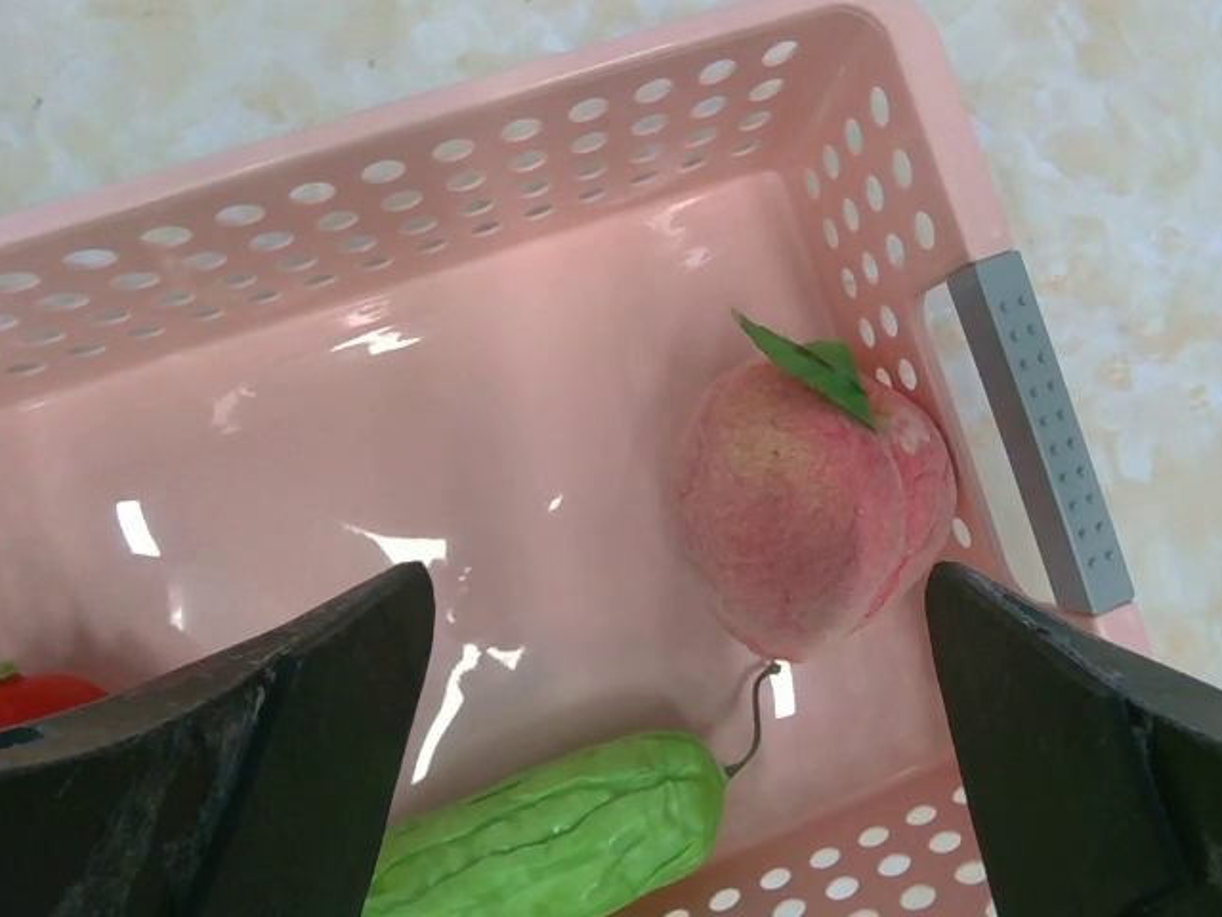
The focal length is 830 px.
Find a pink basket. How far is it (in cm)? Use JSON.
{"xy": [338, 354], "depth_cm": 23.3}
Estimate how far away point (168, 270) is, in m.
0.179
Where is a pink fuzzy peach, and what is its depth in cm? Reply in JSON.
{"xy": [816, 495], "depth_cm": 17.6}
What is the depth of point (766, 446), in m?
0.181
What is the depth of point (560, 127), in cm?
17.9
